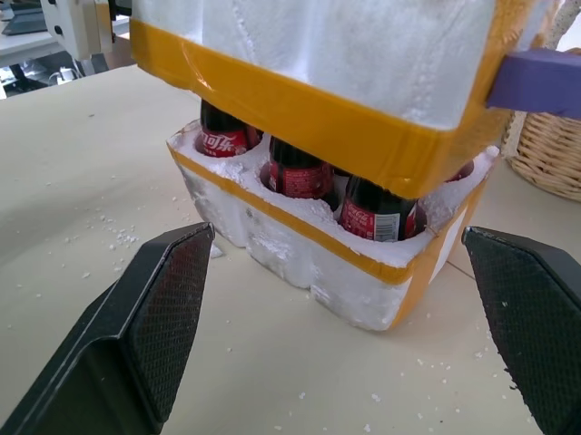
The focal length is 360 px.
Along the viewing direction, how far away is point (163, 299)? Roughly is fine. Reply in plain English. It's about 7 cm away.
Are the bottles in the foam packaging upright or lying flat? They are upright.
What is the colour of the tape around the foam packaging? The tape around the foam packaging is yellow-orange.
Could you work out the distance between point (407, 260) and the cola bottles at (296, 172)? Roughly is fine. Reply in plain English. Somewhere around 10 cm.
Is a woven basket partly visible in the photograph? Yes, at the right edge.
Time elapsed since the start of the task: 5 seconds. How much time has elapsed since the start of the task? The time elapsed since the start of the task is 5 seconds.
